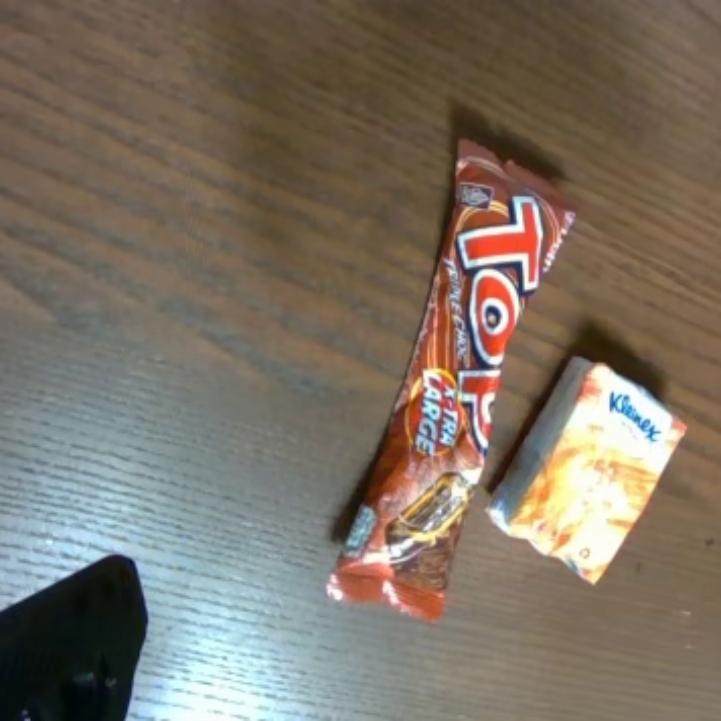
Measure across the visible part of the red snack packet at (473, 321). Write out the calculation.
Real size ≈ 17.0 cm
Endpoints: (388, 604), (520, 168)
Apparent size = √((520 - 388)² + (604 - 168)²) = 456 px
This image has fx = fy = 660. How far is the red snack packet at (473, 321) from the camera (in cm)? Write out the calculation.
Depth = focal length · real size / apparent size = 660 · 17.0 / 456 = 24.6 cm
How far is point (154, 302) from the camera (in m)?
0.23
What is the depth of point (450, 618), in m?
0.28
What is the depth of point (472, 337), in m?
0.23
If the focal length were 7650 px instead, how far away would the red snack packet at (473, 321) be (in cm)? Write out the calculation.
Depth = focal length · real size / apparent size = 7650 · 17.0 / 456 = 285.2 cm
